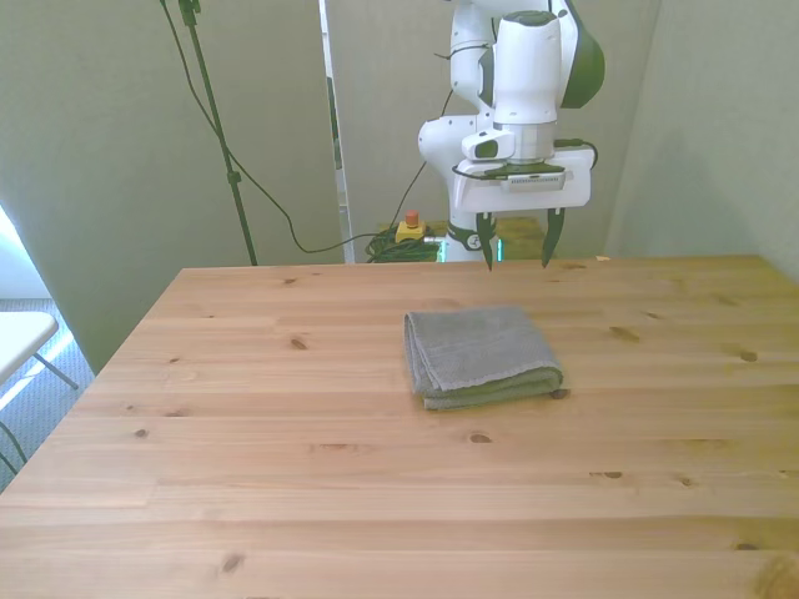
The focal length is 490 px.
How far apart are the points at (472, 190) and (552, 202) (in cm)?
12.0
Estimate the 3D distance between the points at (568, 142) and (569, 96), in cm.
7.6
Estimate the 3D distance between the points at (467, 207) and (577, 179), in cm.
16.1
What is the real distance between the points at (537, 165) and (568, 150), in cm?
5.6
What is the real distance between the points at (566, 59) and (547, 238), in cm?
25.3
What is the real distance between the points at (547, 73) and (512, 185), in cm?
15.2
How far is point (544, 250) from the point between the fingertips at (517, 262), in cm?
4.6
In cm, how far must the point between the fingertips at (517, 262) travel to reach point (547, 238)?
6.0
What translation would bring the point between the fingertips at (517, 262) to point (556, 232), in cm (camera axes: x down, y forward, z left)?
-4.3, -3.5, -5.1
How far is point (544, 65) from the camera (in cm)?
61.6
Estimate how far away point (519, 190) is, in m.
0.714
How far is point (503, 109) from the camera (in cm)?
66.0
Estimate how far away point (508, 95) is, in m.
0.643
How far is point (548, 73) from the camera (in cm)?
62.1
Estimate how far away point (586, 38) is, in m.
0.702
